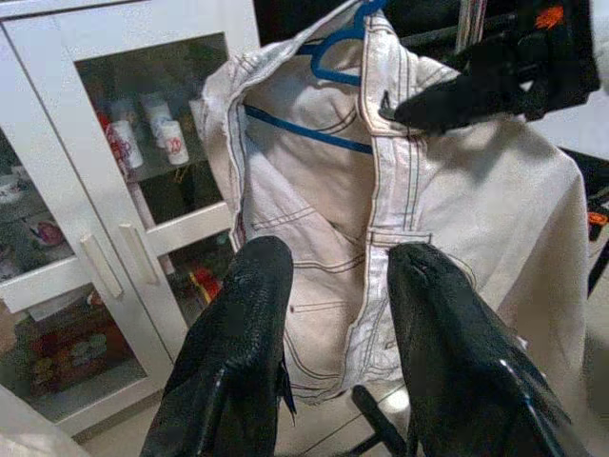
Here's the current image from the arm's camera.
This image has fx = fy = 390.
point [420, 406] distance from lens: 3.0 inches.
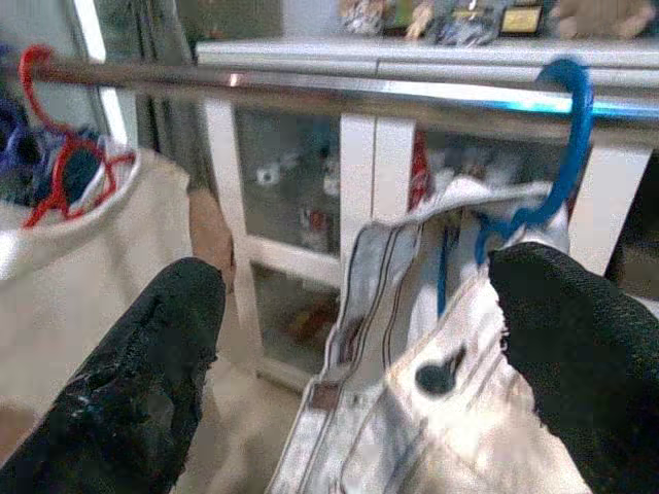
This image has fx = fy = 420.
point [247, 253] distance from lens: 35.8 inches.
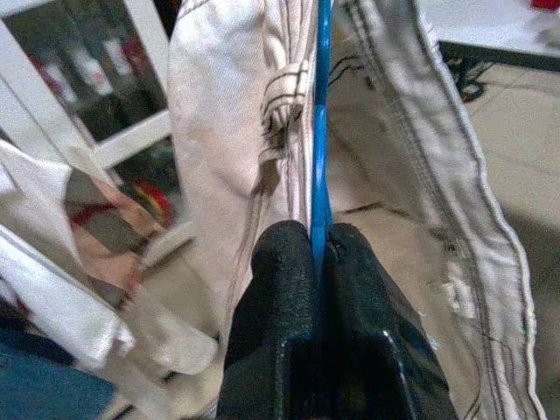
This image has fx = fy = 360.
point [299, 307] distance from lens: 2.4 inches.
